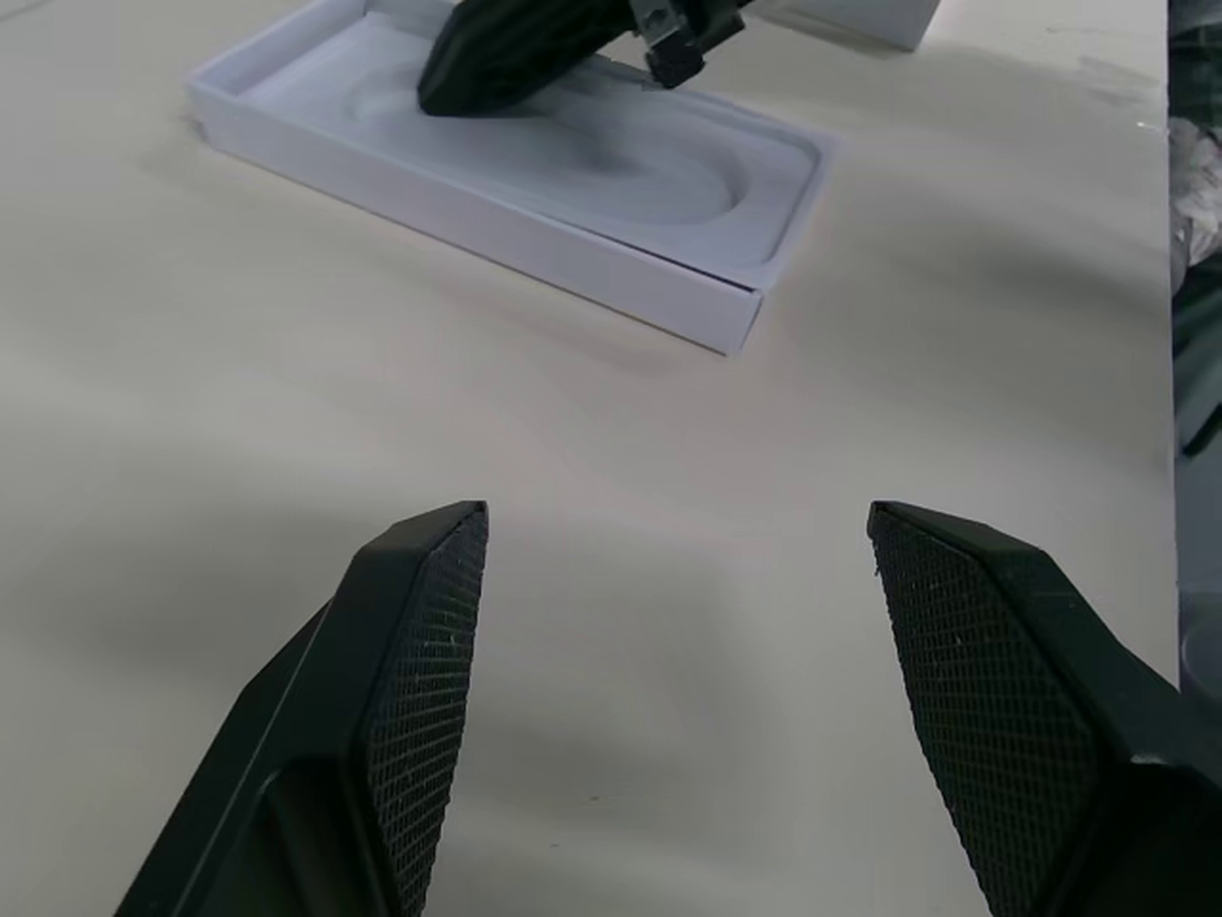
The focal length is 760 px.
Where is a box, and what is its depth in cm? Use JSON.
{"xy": [575, 182], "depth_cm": 22.7}
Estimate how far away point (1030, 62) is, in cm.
33.9
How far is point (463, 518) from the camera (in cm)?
9.2
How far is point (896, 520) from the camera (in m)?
0.095
